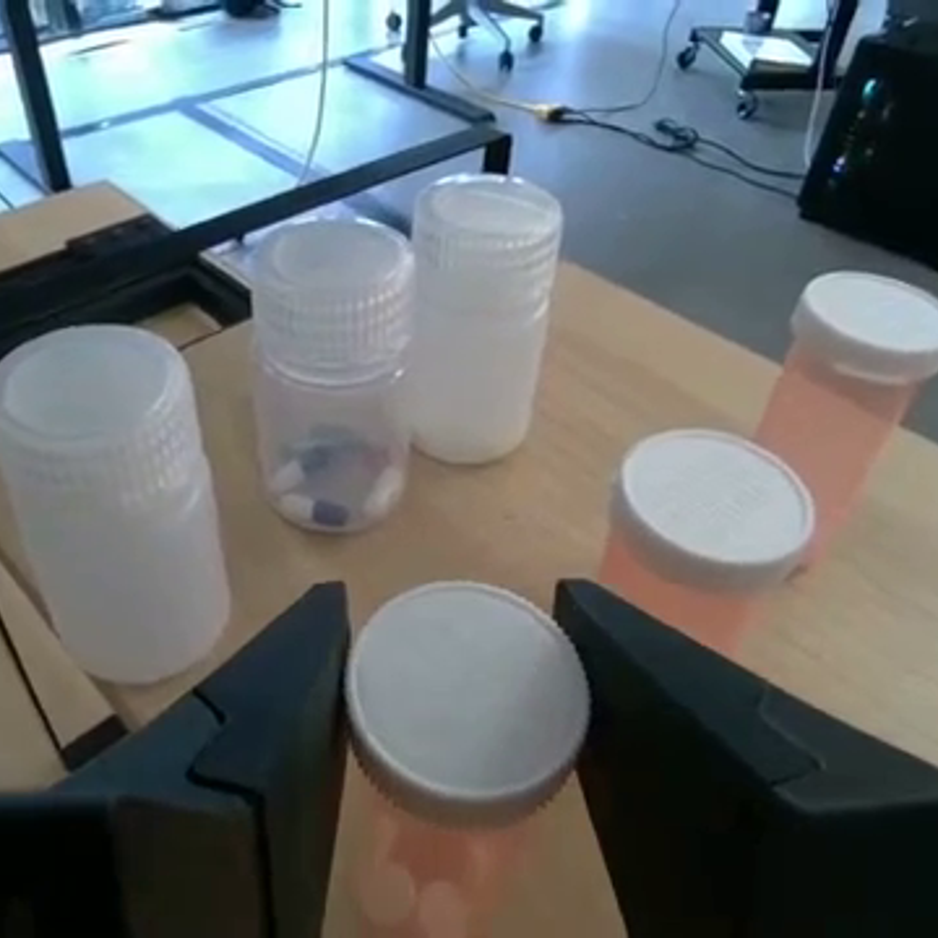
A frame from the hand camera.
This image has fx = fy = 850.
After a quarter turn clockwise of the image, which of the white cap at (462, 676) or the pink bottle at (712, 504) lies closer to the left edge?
The white cap.
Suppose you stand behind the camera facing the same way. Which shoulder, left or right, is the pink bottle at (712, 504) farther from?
Left.
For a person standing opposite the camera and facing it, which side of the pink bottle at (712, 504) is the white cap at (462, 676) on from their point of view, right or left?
Right.
